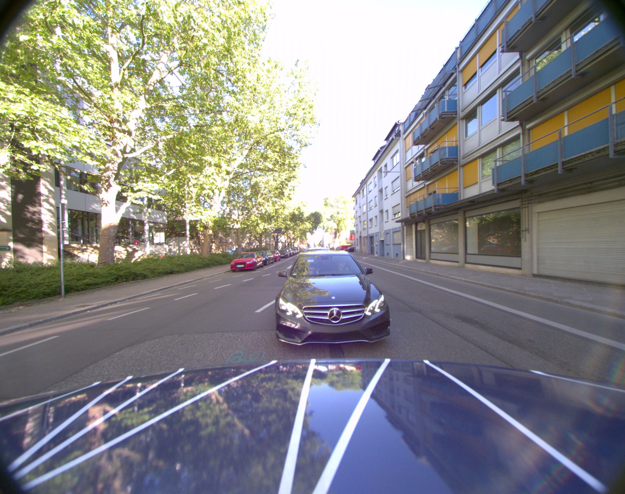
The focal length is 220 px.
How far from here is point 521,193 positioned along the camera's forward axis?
29.6ft

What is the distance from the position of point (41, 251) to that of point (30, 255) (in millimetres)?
545

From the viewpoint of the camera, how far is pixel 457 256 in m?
13.6

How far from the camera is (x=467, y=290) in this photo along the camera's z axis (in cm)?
831

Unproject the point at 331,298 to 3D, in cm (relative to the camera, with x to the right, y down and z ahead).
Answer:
(29, 79, 358)

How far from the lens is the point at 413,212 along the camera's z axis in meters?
16.3

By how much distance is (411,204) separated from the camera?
20.0 m

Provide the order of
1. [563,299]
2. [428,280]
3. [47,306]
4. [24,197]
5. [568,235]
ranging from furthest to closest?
[24,197] → [428,280] → [568,235] → [47,306] → [563,299]

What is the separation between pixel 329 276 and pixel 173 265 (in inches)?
497

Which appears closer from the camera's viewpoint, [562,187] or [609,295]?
[609,295]

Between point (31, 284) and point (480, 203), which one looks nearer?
point (31, 284)

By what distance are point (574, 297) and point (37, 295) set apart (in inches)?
636

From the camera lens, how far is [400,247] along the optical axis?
74.1 feet

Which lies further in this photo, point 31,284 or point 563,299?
point 31,284

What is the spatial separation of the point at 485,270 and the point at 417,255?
768 cm

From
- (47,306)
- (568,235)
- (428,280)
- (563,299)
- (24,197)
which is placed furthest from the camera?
(24,197)

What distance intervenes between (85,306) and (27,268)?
9.56 feet

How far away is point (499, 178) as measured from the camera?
340 inches

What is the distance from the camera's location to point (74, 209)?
1968 centimetres

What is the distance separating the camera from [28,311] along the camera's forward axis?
254 inches

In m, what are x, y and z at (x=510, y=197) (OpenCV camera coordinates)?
(8.66, -2.29, 9.64)

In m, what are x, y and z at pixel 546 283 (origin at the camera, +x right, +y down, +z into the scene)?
(8.73, 1.28, 8.24)

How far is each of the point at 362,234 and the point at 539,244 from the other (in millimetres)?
32544
